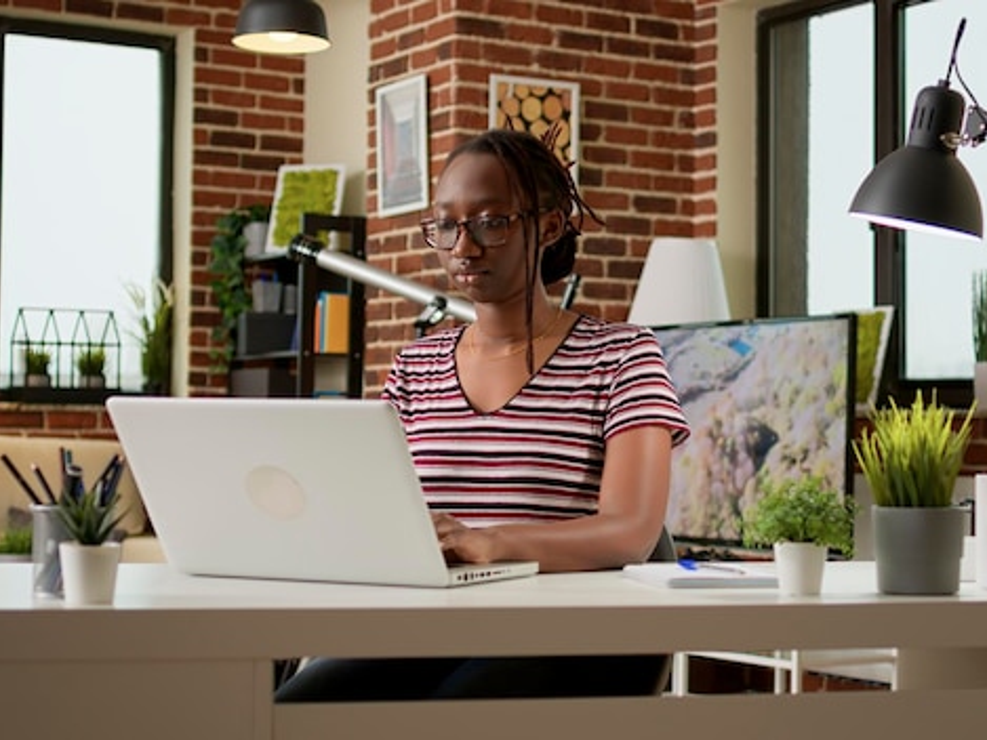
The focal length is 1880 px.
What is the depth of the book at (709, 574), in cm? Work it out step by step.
Opposite edges: (624, 575), (776, 576)
Actual size ≈ 16.9 cm
Apparent size = √((776 - 624)² + (576 - 575)²) = 152 px
Distance from the camera = focal length · actual size / apparent size = 1880 · 16.9 / 152 = 209.0 cm
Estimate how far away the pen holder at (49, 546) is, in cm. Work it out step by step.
Opposite edges: (49, 504), (52, 598)
Actual size ≈ 9.3 cm
Apparent size = √((52 - 49)² + (598 - 504)²) = 94 px
Distance from the camera = focal length · actual size / apparent size = 1880 · 9.3 / 94 = 186.0 cm
